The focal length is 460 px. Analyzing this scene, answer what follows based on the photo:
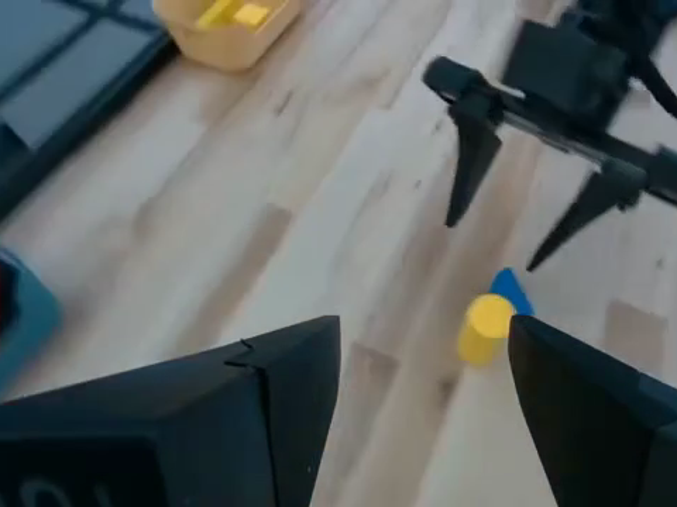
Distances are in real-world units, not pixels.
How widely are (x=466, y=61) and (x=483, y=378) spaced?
34.8 cm

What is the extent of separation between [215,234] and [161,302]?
0.070m

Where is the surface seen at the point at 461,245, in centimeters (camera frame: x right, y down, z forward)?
(10.4, -0.6, 37.8)

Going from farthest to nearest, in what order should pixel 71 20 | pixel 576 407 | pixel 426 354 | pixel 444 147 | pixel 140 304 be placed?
pixel 71 20 > pixel 444 147 > pixel 140 304 > pixel 426 354 > pixel 576 407

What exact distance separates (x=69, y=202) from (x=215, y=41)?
20.5cm

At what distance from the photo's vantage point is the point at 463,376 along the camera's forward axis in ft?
1.063

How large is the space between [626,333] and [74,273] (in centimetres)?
44.1

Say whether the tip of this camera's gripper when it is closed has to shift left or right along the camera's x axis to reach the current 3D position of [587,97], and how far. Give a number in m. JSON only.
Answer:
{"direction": "right", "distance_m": 0.103}

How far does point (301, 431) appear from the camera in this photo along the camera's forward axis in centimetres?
7.5

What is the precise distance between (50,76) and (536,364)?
0.580 metres

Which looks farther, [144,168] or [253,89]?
[253,89]

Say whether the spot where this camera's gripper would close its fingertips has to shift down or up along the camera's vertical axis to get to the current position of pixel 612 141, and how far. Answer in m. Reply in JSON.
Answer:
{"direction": "up", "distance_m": 0.087}

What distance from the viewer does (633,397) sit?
61mm

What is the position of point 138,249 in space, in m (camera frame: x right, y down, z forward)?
(-0.165, -0.003, 0.398)

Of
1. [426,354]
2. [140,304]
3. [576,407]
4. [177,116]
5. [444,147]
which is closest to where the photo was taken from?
[576,407]

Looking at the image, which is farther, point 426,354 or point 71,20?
point 71,20

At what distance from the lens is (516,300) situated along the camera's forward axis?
0.330 metres

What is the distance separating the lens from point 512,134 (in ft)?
1.429

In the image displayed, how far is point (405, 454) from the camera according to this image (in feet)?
0.991

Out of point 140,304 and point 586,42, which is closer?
point 586,42

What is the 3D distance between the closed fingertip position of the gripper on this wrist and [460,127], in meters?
0.217

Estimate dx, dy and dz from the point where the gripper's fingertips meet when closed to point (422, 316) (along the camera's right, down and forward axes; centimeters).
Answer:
(4.4, 2.8, 24.2)

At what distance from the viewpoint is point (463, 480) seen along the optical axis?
290 millimetres

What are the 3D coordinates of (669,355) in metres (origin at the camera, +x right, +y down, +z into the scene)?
(0.249, 0.077, 0.318)

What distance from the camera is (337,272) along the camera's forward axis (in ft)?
1.227

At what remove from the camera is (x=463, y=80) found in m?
0.283

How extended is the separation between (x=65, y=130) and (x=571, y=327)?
48.2 centimetres
